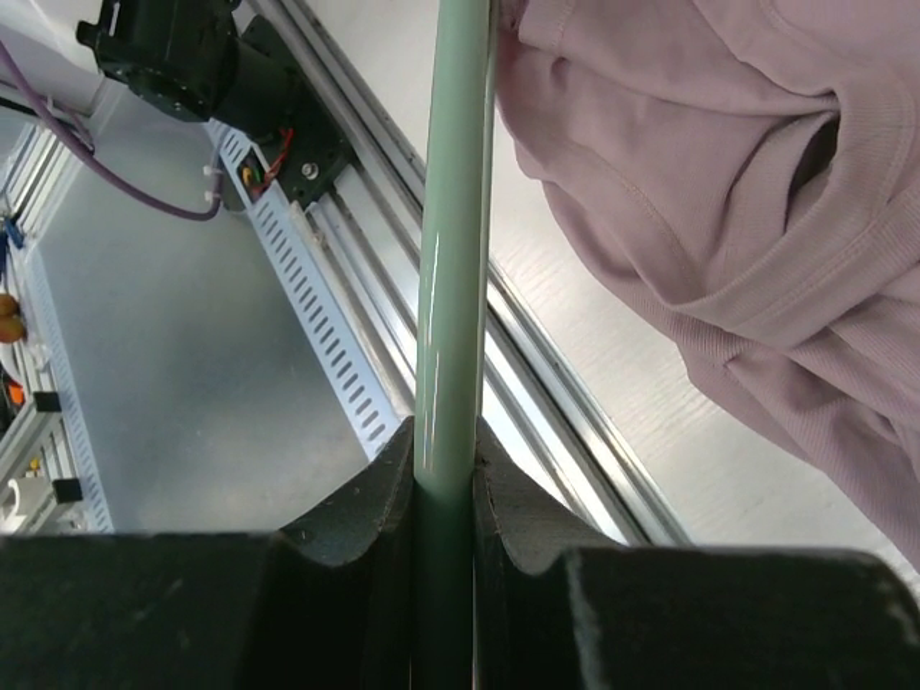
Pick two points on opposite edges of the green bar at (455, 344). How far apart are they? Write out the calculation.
Real span: about 1.2 cm
Endpoints: (418, 343), (481, 345)
Span in the image = sqrt((481 - 418)^2 + (345 - 343)^2) = 63 px
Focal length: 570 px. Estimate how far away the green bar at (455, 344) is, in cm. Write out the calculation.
Depth = focal length * real span / span in the image = 570 * 1.2 / 63 = 10.9 cm
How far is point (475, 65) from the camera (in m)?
0.115
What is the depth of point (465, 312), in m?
0.105
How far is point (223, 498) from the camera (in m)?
0.486
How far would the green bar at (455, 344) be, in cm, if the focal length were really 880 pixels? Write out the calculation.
Depth = focal length * real span / span in the image = 880 * 1.2 / 63 = 16.8 cm
